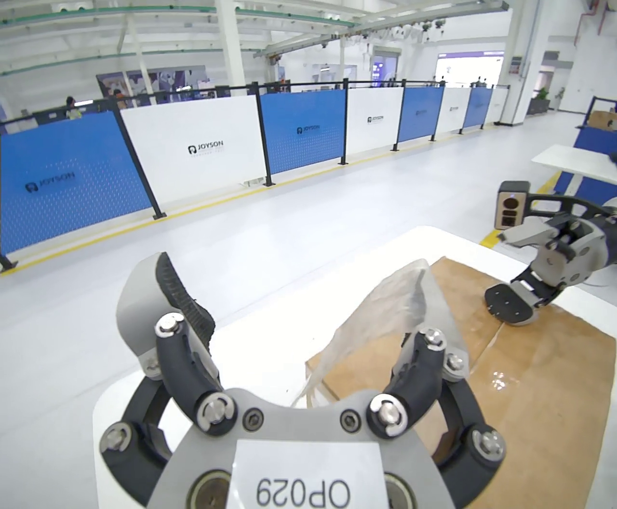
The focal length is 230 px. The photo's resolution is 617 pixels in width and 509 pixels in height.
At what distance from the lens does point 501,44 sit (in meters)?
5.03

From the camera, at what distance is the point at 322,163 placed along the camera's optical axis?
367.1cm

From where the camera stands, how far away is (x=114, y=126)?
1.99 meters

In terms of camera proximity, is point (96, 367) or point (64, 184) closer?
point (96, 367)

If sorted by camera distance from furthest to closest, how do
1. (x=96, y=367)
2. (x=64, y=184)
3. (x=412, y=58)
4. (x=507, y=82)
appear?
1. (x=412, y=58)
2. (x=507, y=82)
3. (x=64, y=184)
4. (x=96, y=367)

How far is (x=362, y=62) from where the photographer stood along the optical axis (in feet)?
21.09

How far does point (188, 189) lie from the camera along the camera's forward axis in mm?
2618

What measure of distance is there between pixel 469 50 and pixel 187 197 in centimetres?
812.1

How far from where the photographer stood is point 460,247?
68.5cm

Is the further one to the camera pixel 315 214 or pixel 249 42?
pixel 249 42

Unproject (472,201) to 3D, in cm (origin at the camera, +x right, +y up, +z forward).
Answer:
(184.9, 63.5, 240.5)

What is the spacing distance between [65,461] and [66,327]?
0.88 meters

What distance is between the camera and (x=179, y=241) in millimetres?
2123

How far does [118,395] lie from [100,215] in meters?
2.60

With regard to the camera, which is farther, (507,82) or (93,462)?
(507,82)

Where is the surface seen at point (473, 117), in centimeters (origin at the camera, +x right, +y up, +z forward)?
(404.9, 333.4, 509.4)

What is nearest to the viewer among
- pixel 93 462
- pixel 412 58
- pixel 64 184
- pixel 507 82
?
pixel 93 462

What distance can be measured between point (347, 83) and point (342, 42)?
4.75 meters

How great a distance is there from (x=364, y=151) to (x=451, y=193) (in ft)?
6.32

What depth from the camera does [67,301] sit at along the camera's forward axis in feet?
5.17

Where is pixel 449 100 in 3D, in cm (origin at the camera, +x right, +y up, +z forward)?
(298.7, 319.1, 436.5)

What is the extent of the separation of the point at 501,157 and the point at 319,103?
10.306 ft

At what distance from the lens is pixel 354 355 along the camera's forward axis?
9.96 inches
